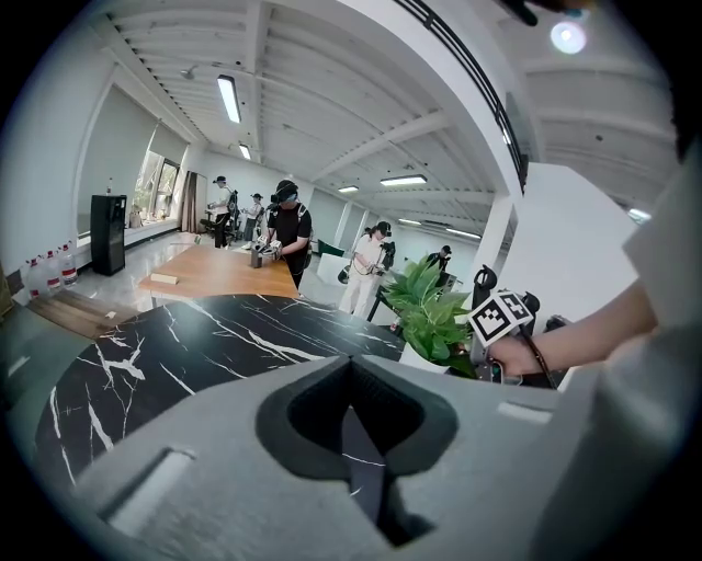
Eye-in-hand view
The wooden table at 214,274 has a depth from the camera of 0.975 metres.
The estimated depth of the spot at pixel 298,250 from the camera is 1.751 metres.
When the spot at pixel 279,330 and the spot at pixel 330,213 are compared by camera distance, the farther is the spot at pixel 330,213.
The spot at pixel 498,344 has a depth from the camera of 0.208 metres.
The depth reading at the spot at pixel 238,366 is 0.243 metres.
